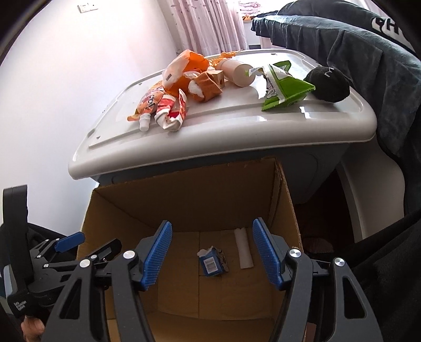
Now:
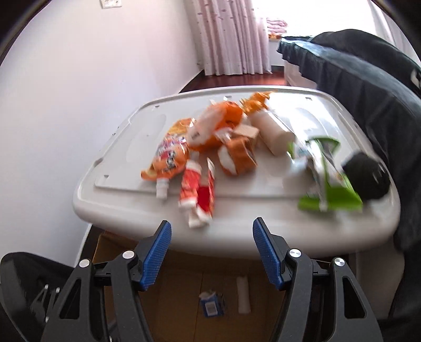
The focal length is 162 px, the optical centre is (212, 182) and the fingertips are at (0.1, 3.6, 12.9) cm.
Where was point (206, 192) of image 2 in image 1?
[178, 108]
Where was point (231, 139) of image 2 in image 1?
[198, 75]
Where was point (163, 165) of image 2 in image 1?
[145, 105]
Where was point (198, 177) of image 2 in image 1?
[171, 102]
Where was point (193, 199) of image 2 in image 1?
[166, 109]
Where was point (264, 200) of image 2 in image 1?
[230, 110]
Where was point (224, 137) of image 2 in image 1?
[192, 75]
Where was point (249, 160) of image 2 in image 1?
[211, 83]
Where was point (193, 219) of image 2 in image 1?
[167, 124]
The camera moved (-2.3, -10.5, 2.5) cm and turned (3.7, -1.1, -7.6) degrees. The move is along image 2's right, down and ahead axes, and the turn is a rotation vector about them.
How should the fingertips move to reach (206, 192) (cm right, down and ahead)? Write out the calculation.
In image 1: (178, 108)
Lens distortion: too large to triangulate
Estimated depth ≈ 17.5 cm
Right of the camera = (x − centre x) × depth ÷ focal length = (206 − 212) × 17.5 ÷ 162 = -0.6 cm
Down from the camera = (y − centre y) × depth ÷ focal length = (192 − 182) × 17.5 ÷ 162 = 1.1 cm
From the fingertips = (right, down, depth) − fingertips = (-0.6, 1.1, 17.5) − (0.1, 3.6, 12.9) = (-0.7, -2.5, 4.6) cm
Would the fingertips close on that exact spot? no
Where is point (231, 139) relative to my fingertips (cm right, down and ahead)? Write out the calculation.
In image 1: (198, 75)
Lens distortion: too large to triangulate
Estimated depth ≈ 23.2 cm
Right of the camera ≈ 2.8 cm
Down from the camera ≈ -6.3 cm
From the fingertips = (right, down, depth) − fingertips = (2.8, -6.3, 23.2) − (0.1, 3.6, 12.9) = (2.7, -9.9, 10.3) cm
Would the fingertips close on that exact spot? no
